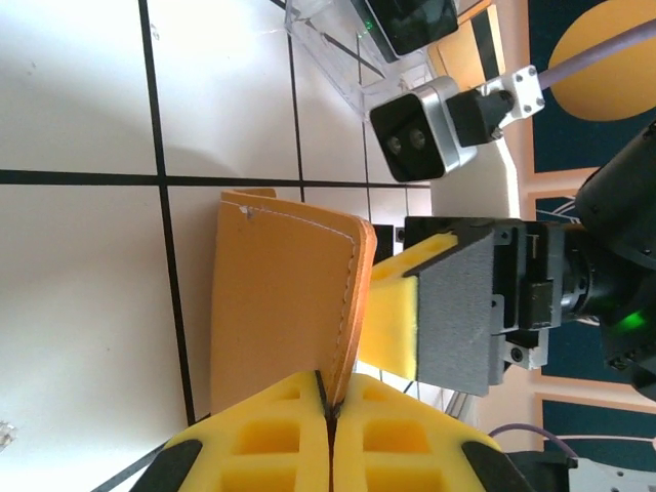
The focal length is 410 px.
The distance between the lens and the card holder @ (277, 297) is 11 centimeters.
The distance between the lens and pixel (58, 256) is 12 centimeters.
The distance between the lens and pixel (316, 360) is 9 centimeters.
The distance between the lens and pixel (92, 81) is 13 centimeters.
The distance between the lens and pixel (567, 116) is 64 centimeters.
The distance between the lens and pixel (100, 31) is 13 centimeters.
